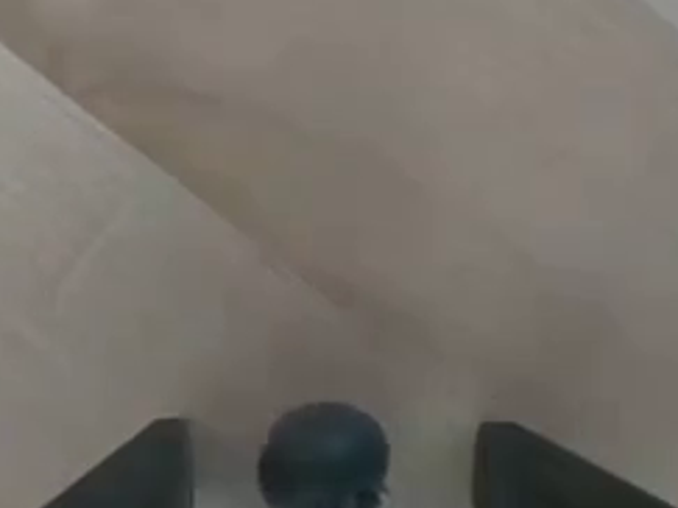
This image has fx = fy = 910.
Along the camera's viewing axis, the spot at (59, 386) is 0.106 meters out.
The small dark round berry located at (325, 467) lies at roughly 0.098 meters from the camera.
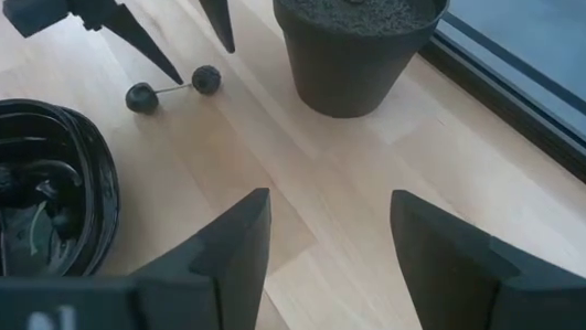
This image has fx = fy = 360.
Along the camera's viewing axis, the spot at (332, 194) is 0.264 meters out.
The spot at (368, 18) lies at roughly 0.245 meters from the camera.
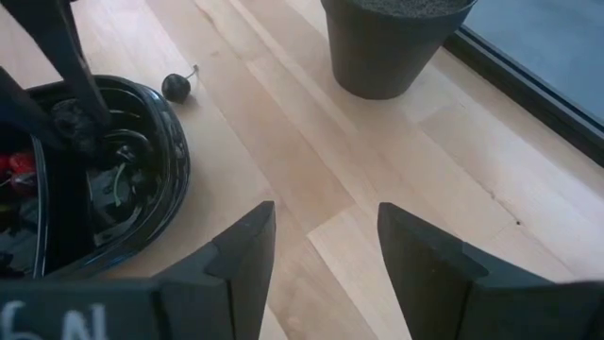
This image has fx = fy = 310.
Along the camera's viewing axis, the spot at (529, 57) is 1.419 meters out.
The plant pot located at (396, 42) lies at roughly 0.220 meters from the camera.
